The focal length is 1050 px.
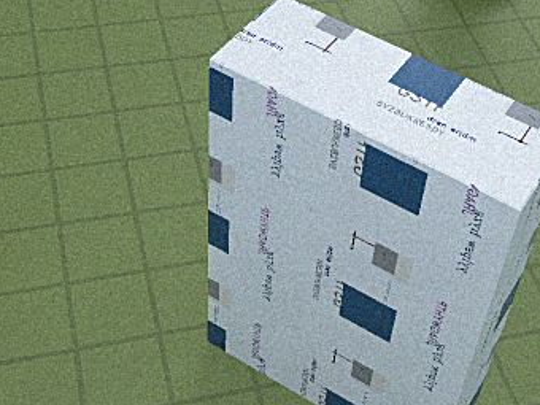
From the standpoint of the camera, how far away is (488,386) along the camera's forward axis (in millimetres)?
602

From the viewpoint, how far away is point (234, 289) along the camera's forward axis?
56.1cm

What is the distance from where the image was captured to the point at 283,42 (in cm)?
46.0

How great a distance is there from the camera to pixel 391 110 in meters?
0.43

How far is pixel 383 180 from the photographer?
43.7 cm

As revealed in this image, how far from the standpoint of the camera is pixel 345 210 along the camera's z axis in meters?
0.46

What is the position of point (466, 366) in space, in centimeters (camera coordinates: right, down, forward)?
(9.1, 7.6, 48.7)

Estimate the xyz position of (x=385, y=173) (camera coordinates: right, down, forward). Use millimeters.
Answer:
(48, -12, 433)

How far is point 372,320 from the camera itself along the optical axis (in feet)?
1.66

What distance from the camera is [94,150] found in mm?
710

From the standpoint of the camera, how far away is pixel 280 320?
554mm

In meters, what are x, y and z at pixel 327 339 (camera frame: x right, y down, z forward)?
(0.030, 0.070, 0.539)
